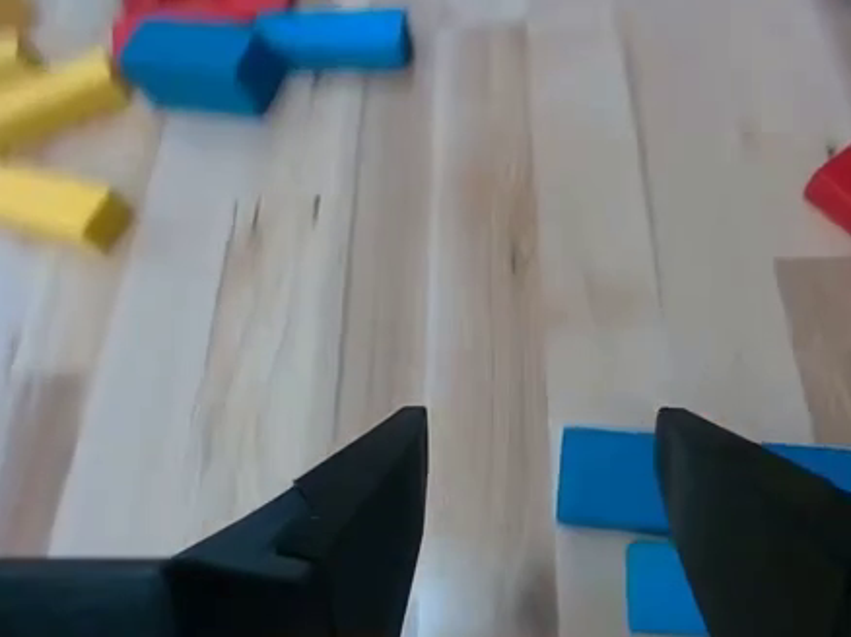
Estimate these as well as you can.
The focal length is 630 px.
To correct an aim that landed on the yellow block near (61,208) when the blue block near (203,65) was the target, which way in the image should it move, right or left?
Right.
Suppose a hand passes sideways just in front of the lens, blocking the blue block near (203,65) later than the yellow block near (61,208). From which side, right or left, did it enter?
Left.
